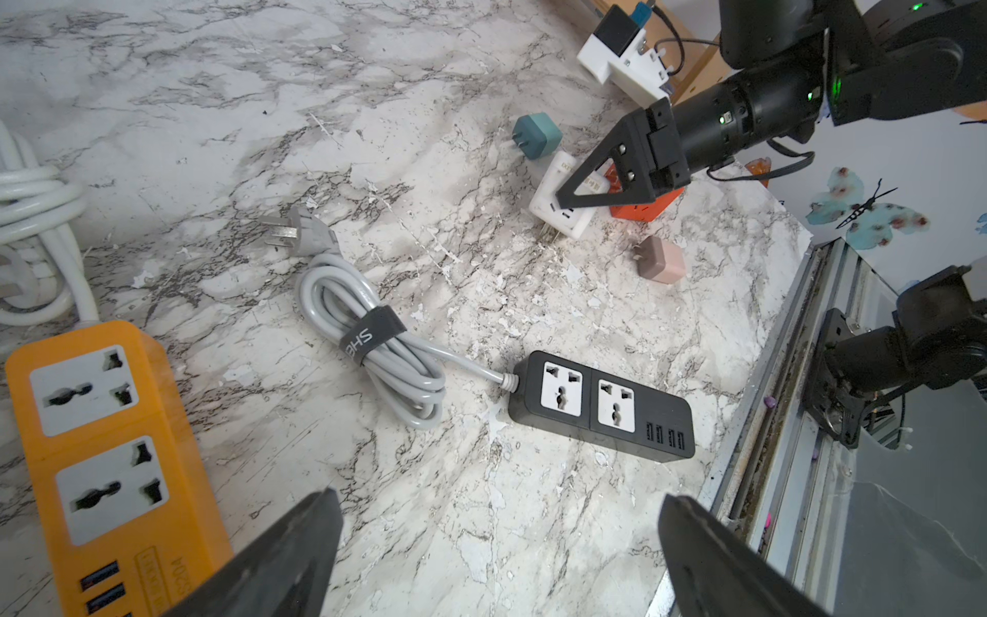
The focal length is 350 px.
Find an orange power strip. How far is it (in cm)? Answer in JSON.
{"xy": [135, 534], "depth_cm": 16.1}
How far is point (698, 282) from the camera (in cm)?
43.0
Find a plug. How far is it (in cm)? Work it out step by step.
Location: (299, 232)
Endpoints: (298, 207), (301, 256)
Size in the image = √((301 - 298)² + (256 - 207)²) = 49 px
Physical size ≈ 3.5 cm
Depth = focal length × physical size / size in the image = 350 × 3.5 / 49 = 25.0 cm
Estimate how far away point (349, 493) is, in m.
0.221
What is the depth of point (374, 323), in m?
0.229
